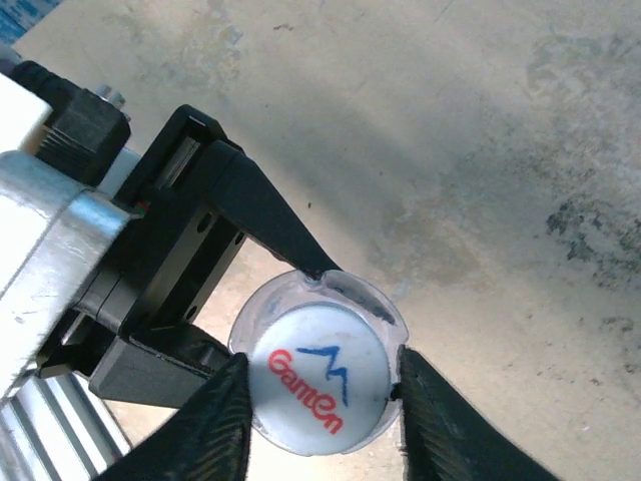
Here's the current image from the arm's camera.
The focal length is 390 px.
At which pixel can you see the cap, and how far away, in centimetres? (318, 378), 9 cm
how far between the point at (593, 332) and the point at (458, 418)
A rough figure will do. 30 cm.
Give the depth of the point at (575, 296) relative to the camera. A rough figure will do. 30 cm.
